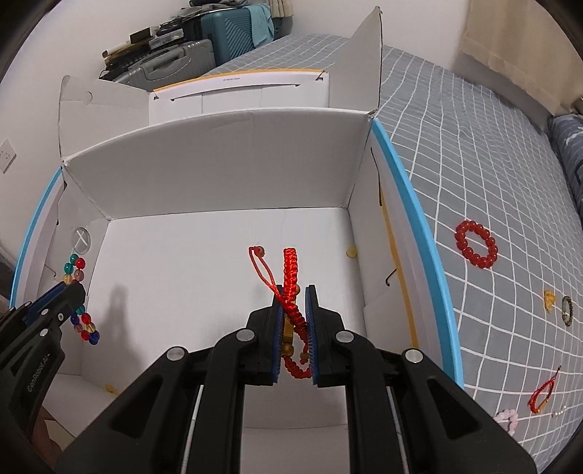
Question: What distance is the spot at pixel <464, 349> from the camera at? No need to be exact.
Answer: about 16cm

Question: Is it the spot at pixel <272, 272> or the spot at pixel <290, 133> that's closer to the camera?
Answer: the spot at pixel <290, 133>

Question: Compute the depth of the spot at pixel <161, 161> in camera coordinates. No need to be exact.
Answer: about 17cm

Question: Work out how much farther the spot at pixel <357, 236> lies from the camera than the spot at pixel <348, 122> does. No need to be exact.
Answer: about 6cm

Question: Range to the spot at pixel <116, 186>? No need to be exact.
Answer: about 19cm

